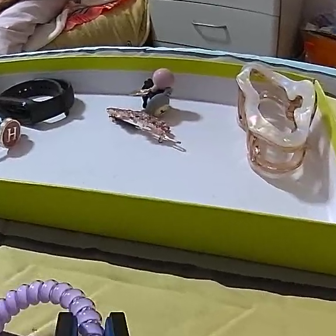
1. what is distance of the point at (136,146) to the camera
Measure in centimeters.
22.4 cm.
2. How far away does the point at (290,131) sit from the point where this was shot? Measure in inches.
7.5 in.
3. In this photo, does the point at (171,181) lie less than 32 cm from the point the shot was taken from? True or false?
True.
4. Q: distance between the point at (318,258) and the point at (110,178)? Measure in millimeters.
118 mm.
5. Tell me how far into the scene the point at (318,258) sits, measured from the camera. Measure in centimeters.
14.8 cm.
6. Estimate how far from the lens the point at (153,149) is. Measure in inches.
8.8 in.
